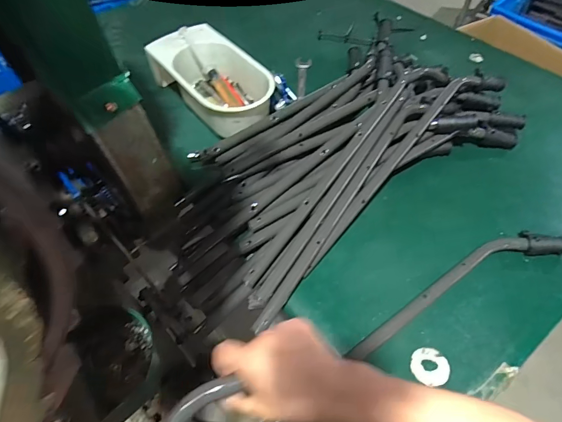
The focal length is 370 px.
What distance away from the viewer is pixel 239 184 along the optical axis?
24.56 inches

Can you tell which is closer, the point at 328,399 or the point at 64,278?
the point at 64,278

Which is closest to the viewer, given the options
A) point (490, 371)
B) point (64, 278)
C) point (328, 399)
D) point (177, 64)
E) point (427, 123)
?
point (64, 278)

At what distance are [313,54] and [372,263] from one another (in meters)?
0.593

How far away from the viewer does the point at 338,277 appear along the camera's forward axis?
1.773ft

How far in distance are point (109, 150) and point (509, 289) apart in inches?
23.30

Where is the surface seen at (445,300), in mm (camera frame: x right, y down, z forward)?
(234, 127, 523)

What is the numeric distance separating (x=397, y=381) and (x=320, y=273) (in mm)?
237

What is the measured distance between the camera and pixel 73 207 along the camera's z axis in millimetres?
693

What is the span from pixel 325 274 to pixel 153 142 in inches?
12.43

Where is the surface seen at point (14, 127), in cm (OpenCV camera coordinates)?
(-42.8, -13.4, 59.0)

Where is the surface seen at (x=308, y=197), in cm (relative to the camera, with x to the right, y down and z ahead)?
(4.2, -2.1, 56.0)

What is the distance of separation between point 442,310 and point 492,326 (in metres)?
0.064

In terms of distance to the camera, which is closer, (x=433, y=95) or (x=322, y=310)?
(x=322, y=310)

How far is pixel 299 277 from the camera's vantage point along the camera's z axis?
521mm

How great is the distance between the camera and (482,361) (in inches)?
18.41

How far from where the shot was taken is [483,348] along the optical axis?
1.569 ft

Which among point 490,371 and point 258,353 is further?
point 490,371

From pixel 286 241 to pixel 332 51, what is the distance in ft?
1.960

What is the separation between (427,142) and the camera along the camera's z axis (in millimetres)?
640

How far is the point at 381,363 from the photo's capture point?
0.468 meters

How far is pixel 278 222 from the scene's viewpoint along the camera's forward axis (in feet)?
1.836

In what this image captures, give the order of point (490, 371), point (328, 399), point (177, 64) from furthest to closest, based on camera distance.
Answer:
point (177, 64) > point (490, 371) > point (328, 399)
